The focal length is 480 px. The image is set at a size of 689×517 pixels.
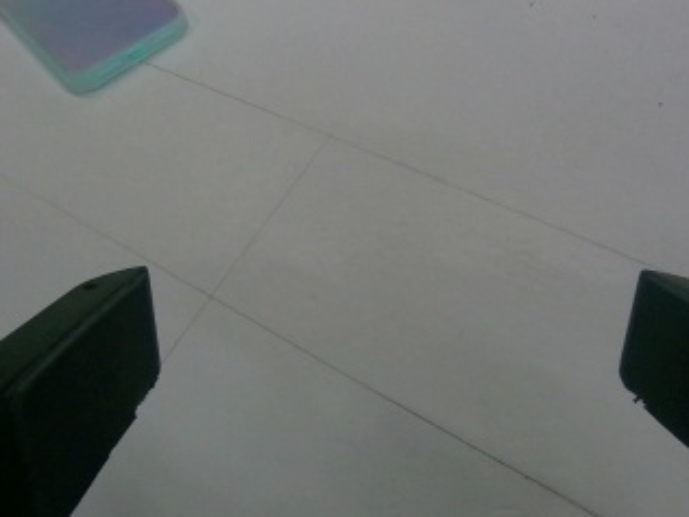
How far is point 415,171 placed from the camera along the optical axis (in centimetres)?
21.0

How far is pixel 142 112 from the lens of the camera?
24.0 cm

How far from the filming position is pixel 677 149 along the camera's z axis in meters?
0.204

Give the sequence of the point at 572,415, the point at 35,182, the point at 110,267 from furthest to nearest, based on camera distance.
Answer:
the point at 35,182, the point at 110,267, the point at 572,415

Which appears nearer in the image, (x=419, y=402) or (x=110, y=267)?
(x=419, y=402)

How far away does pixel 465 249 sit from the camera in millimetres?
191

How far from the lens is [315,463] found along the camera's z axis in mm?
160

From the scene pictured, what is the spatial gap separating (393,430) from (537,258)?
0.286 ft

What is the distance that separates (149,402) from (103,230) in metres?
0.083

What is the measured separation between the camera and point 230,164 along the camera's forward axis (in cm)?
22.0

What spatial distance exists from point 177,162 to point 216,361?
100 millimetres

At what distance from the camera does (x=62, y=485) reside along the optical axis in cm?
6.3

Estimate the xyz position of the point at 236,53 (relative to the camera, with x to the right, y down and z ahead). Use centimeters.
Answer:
(-5.8, -11.1, 25.5)

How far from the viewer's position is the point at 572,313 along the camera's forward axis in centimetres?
17.6

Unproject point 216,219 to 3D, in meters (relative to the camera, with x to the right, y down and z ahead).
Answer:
(-0.056, -0.017, 0.207)

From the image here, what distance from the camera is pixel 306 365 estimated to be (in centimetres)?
17.5

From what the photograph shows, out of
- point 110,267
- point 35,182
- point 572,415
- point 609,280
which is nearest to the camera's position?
point 572,415

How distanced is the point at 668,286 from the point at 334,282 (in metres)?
0.124

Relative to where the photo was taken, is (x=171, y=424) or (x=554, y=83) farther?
(x=554, y=83)

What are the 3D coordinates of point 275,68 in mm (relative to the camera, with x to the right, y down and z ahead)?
(-36, -99, 247)

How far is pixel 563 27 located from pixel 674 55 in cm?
5.4

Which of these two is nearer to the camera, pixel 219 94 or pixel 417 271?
pixel 417 271

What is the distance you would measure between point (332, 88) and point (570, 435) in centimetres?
18.4
